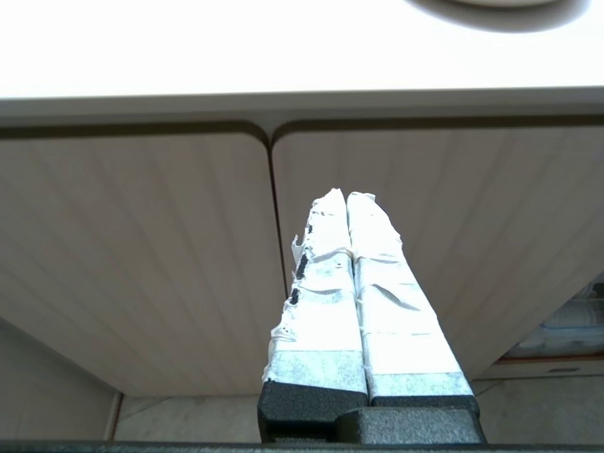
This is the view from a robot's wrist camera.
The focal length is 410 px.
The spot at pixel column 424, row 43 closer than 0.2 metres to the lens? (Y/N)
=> N
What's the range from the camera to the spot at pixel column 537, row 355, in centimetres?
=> 97.7 centimetres
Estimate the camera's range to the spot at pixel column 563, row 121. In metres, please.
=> 0.314 metres
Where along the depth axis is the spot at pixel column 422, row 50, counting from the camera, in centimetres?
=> 30.8 centimetres
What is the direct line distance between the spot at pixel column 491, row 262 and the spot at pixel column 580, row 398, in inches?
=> 32.5 inches
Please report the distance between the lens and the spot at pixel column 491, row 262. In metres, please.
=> 0.482 metres
